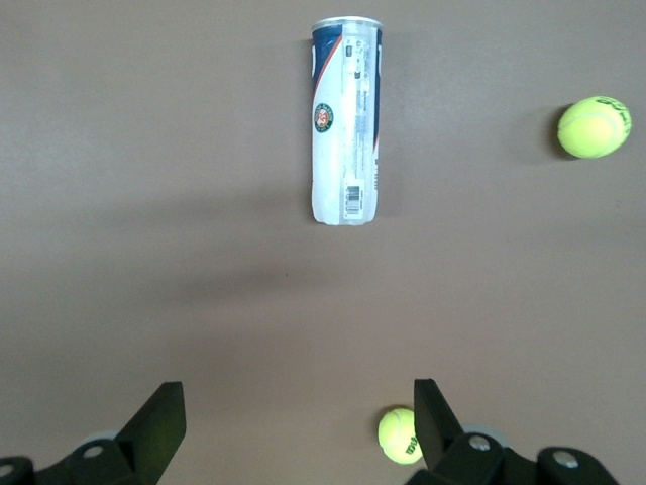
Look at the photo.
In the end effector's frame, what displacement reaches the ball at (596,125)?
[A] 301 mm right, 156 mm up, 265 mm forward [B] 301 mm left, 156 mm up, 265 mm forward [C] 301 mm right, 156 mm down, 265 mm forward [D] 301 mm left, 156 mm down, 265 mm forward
A

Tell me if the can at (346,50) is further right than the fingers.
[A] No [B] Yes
B

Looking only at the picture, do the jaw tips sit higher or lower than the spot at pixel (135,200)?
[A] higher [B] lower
B

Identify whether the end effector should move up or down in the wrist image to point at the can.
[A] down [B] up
B

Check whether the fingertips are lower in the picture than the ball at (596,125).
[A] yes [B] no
A

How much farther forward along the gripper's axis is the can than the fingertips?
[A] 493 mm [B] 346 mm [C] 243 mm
C

